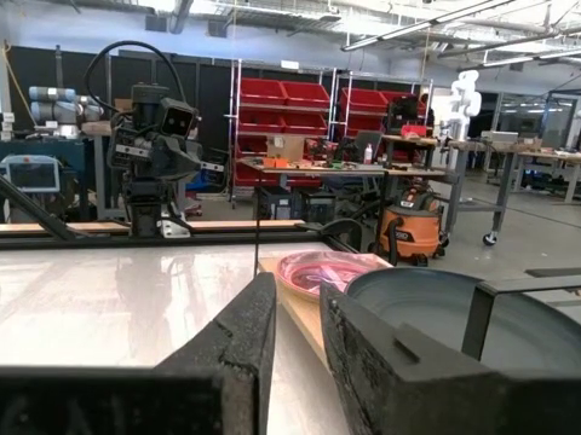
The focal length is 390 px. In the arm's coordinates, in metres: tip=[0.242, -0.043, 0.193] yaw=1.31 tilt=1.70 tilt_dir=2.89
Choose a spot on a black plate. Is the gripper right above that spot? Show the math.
Black plate: pixel (419, 297)
Where the gripper would land: below the picture
Offset right in the picture ≈ 0.150 m
Offset up in the picture ≈ 0.240 m
Picture right, in the arm's axes = (cos(yaw), sin(yaw)) = (cos(1.31), sin(1.31)) = (0.258, 0.966)
Picture up, in the arm's axes = (-sin(yaw), cos(yaw)) = (-0.966, 0.258)
Move = offset right · picture right + offset up · picture up = 0.150 · (0.258, 0.966) + 0.240 · (-0.966, 0.258) = (-0.193, 0.207) m
Target = tip + move = (0.242, -0.043) + (-0.193, 0.207) = (0.049, 0.164) m
Length of the move = √((-0.193)² + 0.207²) = 0.283 m
Lined up (within 0.02 m)? 0.283 ≥ 0.02, so no
